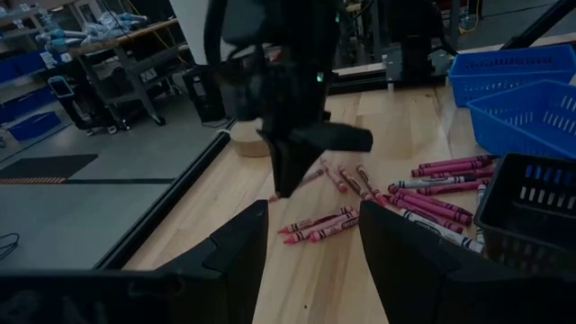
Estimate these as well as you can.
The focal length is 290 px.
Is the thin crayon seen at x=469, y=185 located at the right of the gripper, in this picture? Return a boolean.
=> true
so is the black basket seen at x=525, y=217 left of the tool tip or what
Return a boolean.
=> false
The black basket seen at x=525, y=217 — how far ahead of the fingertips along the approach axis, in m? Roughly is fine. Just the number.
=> 0.15
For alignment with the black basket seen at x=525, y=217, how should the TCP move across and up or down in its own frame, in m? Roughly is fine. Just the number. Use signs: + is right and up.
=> 0.22, -0.09
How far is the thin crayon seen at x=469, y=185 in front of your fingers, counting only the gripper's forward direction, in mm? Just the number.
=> 200
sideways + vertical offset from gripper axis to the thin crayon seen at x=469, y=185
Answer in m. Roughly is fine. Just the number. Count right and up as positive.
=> 0.19, -0.08
